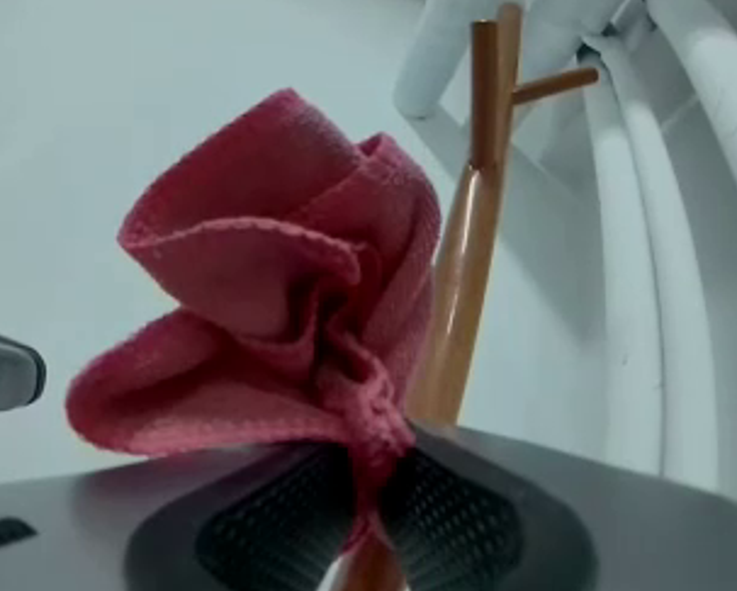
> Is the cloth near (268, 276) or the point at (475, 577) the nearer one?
point at (475, 577)
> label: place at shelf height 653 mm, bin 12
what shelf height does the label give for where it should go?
653 mm
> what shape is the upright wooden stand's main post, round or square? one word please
round
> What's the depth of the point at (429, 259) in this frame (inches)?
4.2
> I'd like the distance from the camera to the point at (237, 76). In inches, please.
27.4
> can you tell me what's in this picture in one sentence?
a bunched-up pink cloth is held in a dark gripper, with a wooden stand with pegs, a pale wall and some white pipes behind it.
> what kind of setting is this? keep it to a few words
indoors, by a pale wall
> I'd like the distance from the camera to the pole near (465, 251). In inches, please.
7.6
